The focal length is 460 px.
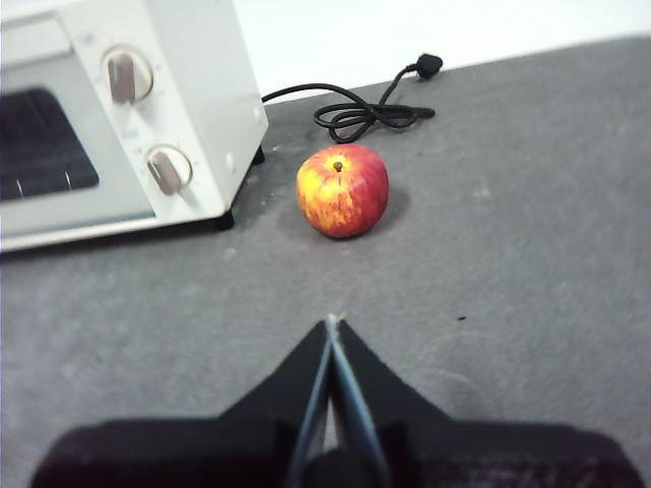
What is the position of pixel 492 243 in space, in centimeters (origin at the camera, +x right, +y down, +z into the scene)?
(11.8, 0.1, 34.1)

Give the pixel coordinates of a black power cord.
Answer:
(367, 106)

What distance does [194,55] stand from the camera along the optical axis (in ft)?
1.220

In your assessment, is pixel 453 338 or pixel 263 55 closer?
pixel 453 338

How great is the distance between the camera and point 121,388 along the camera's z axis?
0.978ft

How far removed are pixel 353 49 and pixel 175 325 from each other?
1.750 ft

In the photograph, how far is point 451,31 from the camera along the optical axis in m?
0.679

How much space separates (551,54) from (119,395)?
0.702 m

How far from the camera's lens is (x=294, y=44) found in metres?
0.709

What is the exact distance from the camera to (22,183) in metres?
0.402

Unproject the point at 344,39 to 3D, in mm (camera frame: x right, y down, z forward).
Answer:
(16, -309, 697)

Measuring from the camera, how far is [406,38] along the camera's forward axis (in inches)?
27.15

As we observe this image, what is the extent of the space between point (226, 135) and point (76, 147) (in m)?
0.122

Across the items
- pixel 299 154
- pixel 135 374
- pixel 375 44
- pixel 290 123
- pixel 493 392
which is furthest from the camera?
pixel 375 44

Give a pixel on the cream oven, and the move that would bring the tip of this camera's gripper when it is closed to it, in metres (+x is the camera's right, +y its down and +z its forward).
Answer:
(123, 112), offset (-0.160, -0.125, 0.217)

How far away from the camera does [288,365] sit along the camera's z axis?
0.099m

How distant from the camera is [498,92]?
0.591 metres

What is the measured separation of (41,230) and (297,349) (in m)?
0.416
